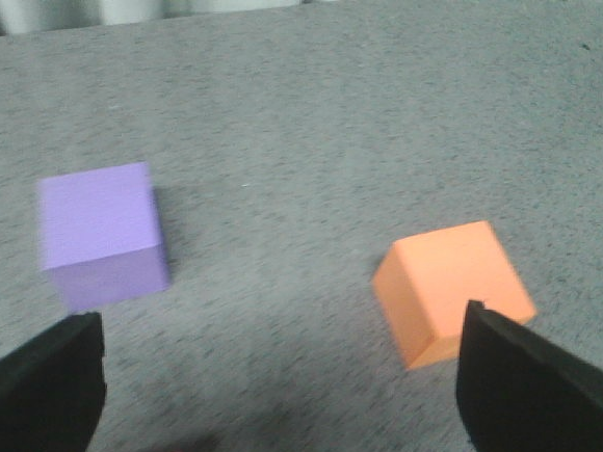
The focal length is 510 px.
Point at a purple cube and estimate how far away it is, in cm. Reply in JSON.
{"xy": [103, 248], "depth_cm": 28.0}
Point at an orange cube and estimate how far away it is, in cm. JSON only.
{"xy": [430, 272], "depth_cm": 28.8}
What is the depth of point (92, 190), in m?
0.300
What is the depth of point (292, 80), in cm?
44.8
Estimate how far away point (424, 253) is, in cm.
29.5
